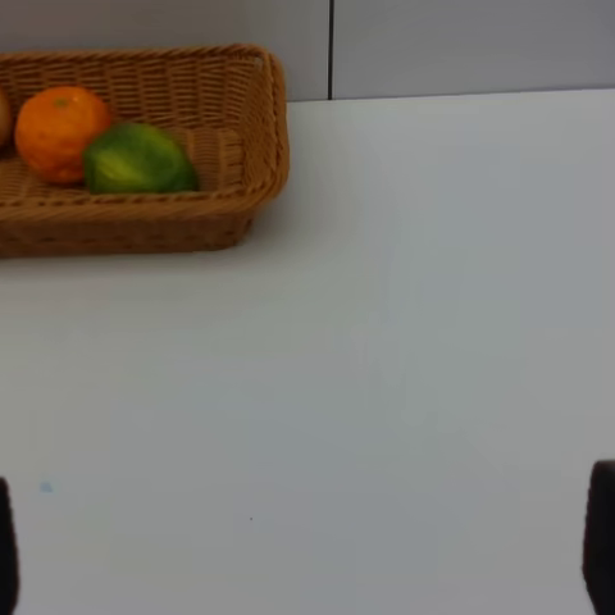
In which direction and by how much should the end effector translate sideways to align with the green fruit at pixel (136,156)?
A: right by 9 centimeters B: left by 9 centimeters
B
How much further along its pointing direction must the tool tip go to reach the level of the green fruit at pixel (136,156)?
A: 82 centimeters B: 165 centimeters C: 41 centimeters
C
